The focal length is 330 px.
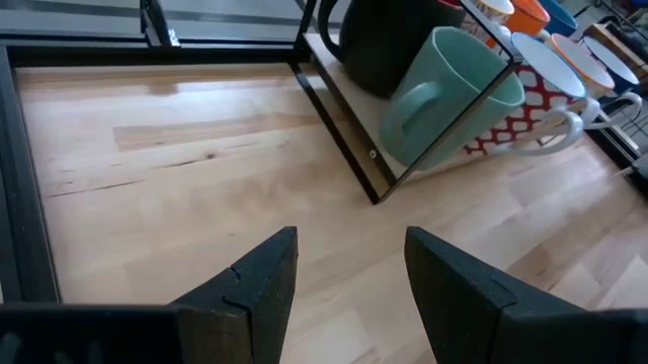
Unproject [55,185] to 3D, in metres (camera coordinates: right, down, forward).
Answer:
(-0.181, 0.000, 0.216)

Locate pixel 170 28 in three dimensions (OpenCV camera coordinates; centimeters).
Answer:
(-14.5, -14.5, 30.2)

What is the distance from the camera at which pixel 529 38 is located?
301 mm

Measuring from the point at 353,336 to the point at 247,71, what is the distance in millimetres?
276

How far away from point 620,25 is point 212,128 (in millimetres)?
2798

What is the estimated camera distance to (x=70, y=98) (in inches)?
9.96

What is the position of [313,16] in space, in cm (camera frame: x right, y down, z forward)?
(-1.4, -18.3, 35.4)

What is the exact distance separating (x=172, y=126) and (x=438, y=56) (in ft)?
0.714

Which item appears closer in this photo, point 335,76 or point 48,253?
point 48,253

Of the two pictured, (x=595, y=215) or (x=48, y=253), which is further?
(x=595, y=215)

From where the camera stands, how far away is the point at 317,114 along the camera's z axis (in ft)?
1.166

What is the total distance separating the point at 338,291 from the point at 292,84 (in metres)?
0.229

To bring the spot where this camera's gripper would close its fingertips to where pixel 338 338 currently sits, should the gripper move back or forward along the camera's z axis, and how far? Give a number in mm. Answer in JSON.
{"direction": "forward", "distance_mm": 127}

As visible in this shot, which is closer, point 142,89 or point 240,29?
point 142,89

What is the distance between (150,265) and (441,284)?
198mm

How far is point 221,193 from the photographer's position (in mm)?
261

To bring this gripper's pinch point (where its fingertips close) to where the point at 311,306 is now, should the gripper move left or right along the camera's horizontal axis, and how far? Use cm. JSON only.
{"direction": "left", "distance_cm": 2.1}

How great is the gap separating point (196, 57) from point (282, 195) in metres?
0.166

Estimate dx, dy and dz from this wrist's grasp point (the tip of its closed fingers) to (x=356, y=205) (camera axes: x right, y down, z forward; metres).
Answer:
(0.019, 0.001, 0.201)

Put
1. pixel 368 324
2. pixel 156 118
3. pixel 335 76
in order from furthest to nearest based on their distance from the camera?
pixel 335 76
pixel 156 118
pixel 368 324

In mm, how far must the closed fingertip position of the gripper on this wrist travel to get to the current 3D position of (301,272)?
154

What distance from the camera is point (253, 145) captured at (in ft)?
0.983

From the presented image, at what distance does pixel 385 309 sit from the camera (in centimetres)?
26.4

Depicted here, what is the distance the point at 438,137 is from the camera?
23.6 cm

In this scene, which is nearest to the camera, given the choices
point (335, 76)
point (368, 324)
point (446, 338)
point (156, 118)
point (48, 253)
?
point (446, 338)

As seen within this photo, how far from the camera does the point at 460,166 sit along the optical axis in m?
0.409

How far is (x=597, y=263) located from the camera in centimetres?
41.7
